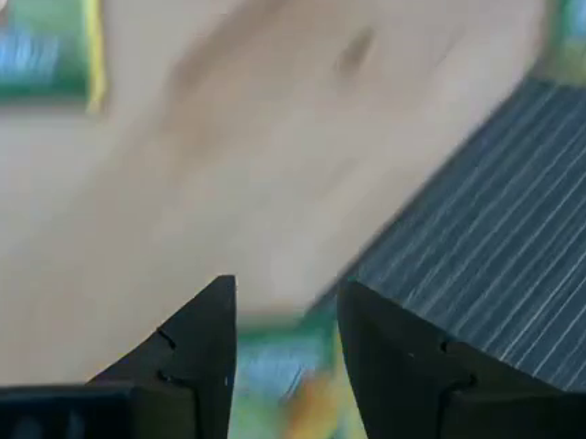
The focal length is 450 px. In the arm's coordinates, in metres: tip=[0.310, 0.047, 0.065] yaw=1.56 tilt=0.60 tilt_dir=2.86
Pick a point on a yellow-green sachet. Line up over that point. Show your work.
Yellow-green sachet: pixel (284, 389)
Where the gripper would land: (251, 306)
Gap right in the image: about 0.012 m
Gap up in the image: about -0.030 m
Image right, in the arm's axes = (cos(yaw), sin(yaw)) = (cos(1.56), sin(1.56)) = (0.011, 1.000)
Image up, in the arm's axes = (-sin(yaw), cos(yaw)) = (-1.000, 0.011)
Move = gap right * image right + gap up * image up = 0.012 * (0.011, 1.000) + (-0.030) * (-1.000, 0.011) = (0.030, 0.012) m
Target = tip + move = (0.310, 0.047) + (0.030, 0.012) = (0.340, 0.059) m
Distance to move = sqrt(0.030^2 + 0.012^2) = 0.032 m
Lined up before moving (within 0.02 m)? 0.032 >= 0.02, so no
